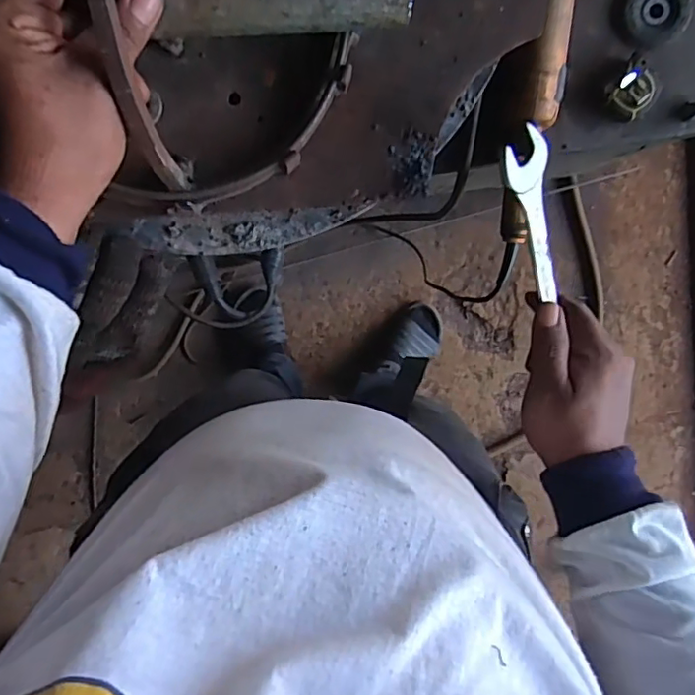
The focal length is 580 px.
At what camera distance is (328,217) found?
0.393 metres

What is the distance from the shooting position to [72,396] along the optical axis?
120.2 cm

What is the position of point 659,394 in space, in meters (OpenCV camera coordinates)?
(0.681, 0.102, 1.235)

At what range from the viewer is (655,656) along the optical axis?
0.315 meters

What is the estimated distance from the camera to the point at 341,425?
30.5cm

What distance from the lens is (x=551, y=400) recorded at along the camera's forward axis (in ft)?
1.197

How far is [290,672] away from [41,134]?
0.258 m

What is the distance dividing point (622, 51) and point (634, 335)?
71.8 centimetres

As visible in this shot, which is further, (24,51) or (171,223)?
(171,223)

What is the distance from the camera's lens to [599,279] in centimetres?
119.4

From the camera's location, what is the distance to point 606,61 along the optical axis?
2.145 feet

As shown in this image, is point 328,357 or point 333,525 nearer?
point 333,525

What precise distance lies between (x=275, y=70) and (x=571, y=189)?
963mm

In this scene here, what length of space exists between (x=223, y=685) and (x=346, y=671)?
3.9 cm

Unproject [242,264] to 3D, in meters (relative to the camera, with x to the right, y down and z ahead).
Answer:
(-0.216, -0.172, 1.205)

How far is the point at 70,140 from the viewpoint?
0.285m

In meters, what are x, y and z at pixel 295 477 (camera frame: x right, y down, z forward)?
(-0.022, 0.056, 0.248)

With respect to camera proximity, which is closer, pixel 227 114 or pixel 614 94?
pixel 227 114

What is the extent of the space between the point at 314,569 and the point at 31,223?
0.675ft

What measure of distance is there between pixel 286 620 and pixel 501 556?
11.4cm

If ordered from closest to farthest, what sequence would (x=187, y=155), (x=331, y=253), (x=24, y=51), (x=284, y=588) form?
(x=284, y=588) → (x=24, y=51) → (x=187, y=155) → (x=331, y=253)

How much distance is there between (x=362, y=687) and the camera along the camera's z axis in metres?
0.194

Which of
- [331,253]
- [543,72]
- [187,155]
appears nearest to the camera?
[187,155]
